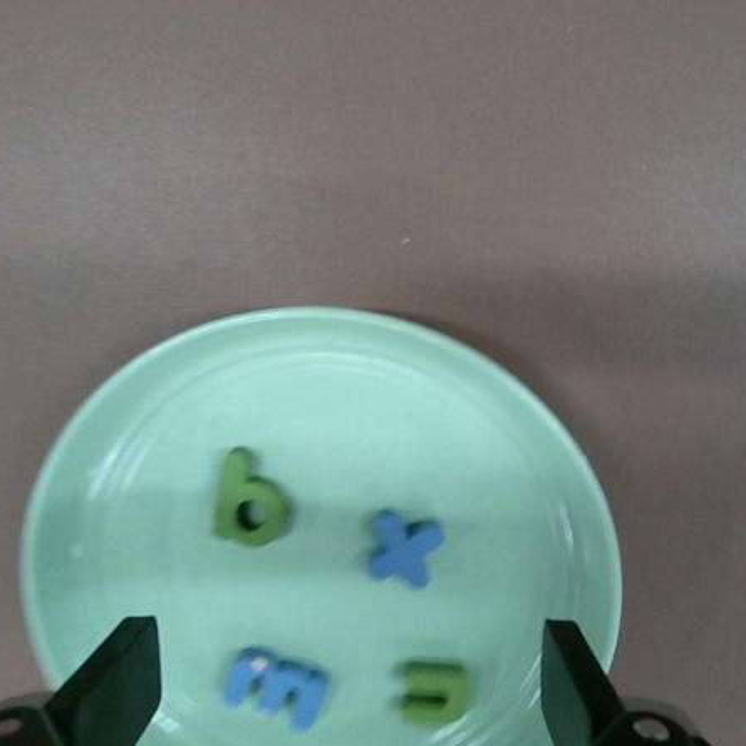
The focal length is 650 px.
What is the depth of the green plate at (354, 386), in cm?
21.3
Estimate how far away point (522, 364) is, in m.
0.22
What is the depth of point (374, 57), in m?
0.20
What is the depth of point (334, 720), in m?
0.25
